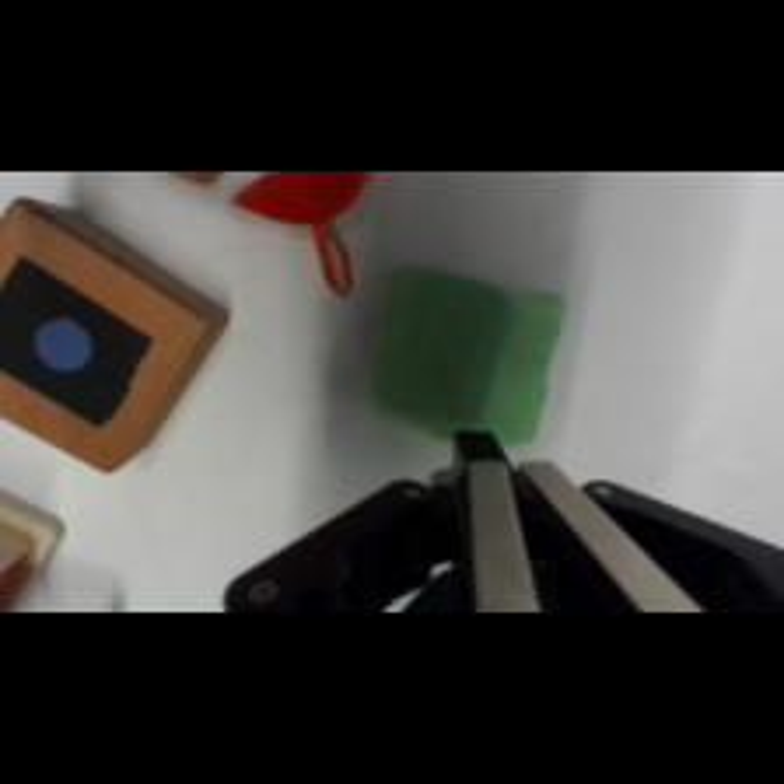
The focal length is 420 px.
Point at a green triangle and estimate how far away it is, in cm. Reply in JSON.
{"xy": [463, 355], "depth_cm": 19.5}
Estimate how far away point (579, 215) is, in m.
0.226
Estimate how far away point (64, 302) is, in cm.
17.8
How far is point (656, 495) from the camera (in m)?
0.270
